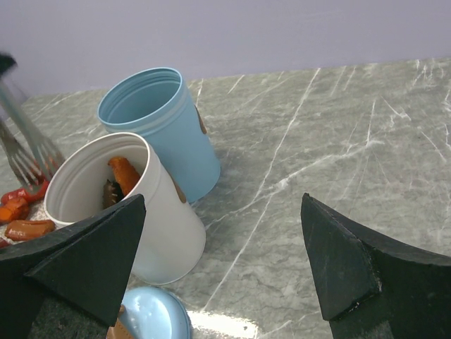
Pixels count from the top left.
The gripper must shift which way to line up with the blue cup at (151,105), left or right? Should be left.
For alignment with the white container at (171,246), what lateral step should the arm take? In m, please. 0.057 m to the left, more or less.
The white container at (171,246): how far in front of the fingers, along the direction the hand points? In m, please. I'd say 0.042 m.
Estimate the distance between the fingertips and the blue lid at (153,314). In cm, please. About 20.4 cm from the blue lid at (153,314).
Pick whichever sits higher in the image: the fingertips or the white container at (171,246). The fingertips are higher in the image.
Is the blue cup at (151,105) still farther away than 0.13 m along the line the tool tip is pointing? Yes.
